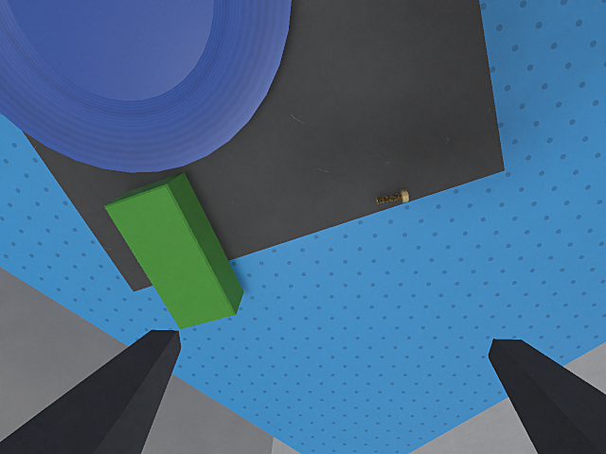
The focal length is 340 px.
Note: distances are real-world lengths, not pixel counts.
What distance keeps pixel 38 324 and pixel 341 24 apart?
24.46 inches

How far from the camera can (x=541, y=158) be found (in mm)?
278

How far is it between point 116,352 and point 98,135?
0.472m

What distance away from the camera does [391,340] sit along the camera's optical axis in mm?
364

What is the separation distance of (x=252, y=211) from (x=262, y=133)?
0.070m

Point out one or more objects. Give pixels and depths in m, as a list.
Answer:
- bolt (394, 198): 0.288 m
- block (178, 251): 0.284 m

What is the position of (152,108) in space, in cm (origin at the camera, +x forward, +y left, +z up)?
(26.8, 11.9, 9.4)

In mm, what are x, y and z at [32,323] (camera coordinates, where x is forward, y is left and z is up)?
(538, 430, -154)

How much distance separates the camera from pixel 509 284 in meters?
0.329

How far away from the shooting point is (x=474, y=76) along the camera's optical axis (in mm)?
255

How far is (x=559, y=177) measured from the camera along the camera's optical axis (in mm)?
284

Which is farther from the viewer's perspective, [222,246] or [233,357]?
[233,357]

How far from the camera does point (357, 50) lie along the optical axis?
0.824 ft

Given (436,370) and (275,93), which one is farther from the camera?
(436,370)

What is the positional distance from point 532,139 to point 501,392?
0.948 ft

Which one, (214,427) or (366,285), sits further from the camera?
(214,427)

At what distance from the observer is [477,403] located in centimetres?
39.7

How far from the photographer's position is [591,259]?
1.030 ft
